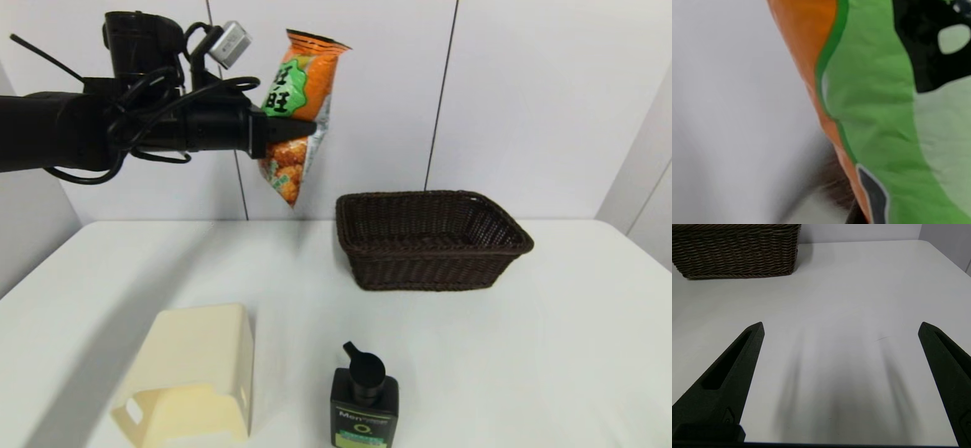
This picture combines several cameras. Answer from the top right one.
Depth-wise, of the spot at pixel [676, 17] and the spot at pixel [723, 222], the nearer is the spot at pixel [676, 17].
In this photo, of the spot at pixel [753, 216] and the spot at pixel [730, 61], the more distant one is the spot at pixel [753, 216].
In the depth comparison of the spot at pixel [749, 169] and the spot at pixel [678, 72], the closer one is the spot at pixel [678, 72].
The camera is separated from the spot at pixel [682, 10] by 11.5 inches.
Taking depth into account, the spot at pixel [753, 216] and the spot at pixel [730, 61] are 6.2 inches apart.
